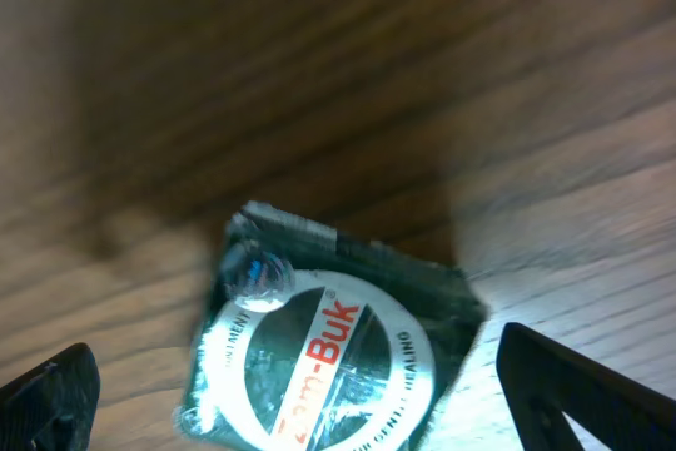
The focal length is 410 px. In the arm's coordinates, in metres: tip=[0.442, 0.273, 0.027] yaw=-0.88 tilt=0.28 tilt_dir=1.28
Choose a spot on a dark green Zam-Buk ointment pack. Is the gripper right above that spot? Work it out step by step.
Dark green Zam-Buk ointment pack: at (342, 325)
Spot straight below the gripper: (287, 367)
Offset right in the picture ~ 0.012 m
Offset up in the picture ~ 0.012 m
Picture right, in the arm's axes = (cos(yaw), sin(yaw)) = (cos(-0.88), sin(-0.88)) = (0.637, -0.771)
Picture up, in the arm's axes = (-sin(yaw), cos(yaw)) = (0.771, 0.637)
Move = offset right * picture right + offset up * picture up = 0.012 * (0.637, -0.771) + 0.012 * (0.771, 0.637) = (0.017, -0.002) m
New position = tip + move = (0.442, 0.273) + (0.017, -0.002) = (0.459, 0.271) m
Distance to move = sqrt(0.017**2 + (-0.002)**2) = 0.017 m
Lined up (within 0.02 m)? 0.017 < 0.02, so yes
